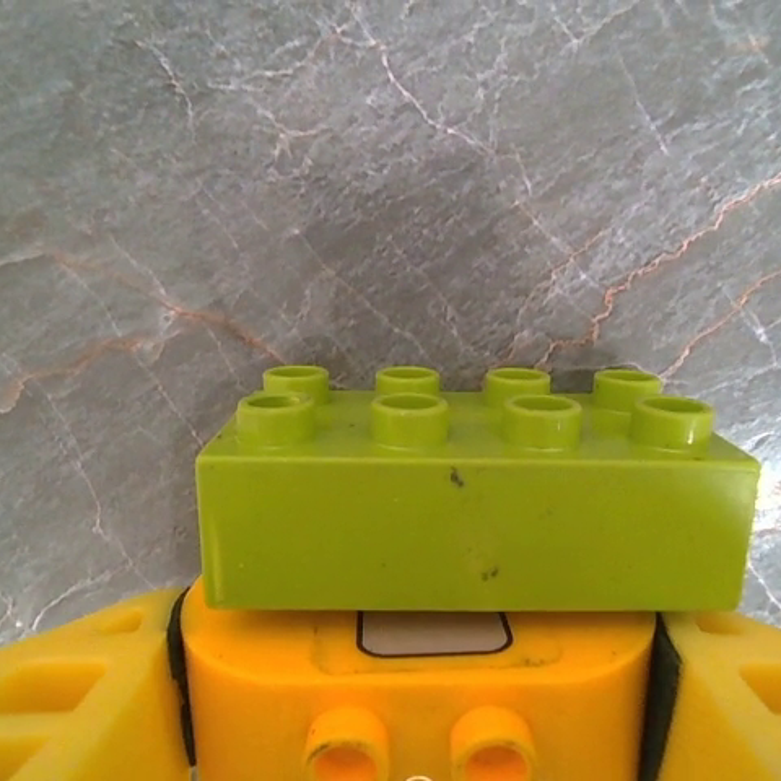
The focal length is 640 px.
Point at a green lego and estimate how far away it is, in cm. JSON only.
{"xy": [477, 514], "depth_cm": 7.1}
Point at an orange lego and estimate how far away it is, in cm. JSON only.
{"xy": [417, 682], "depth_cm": 6.8}
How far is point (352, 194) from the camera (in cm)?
9.4
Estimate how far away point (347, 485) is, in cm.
7.0
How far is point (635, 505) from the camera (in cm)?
7.1
